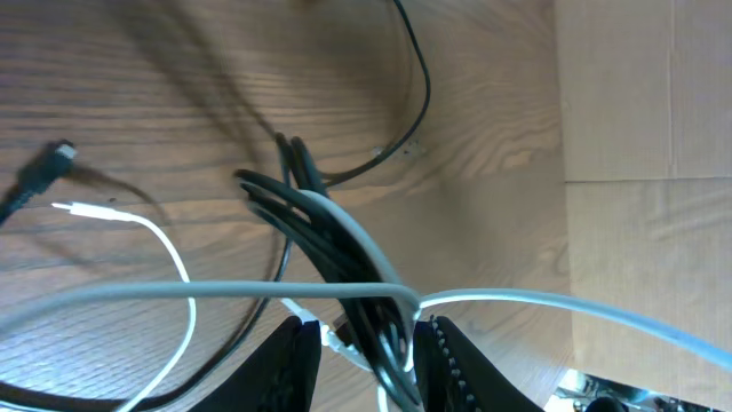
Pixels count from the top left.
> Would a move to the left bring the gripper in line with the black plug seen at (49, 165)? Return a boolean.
True
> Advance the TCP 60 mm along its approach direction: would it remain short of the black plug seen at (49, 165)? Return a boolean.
True
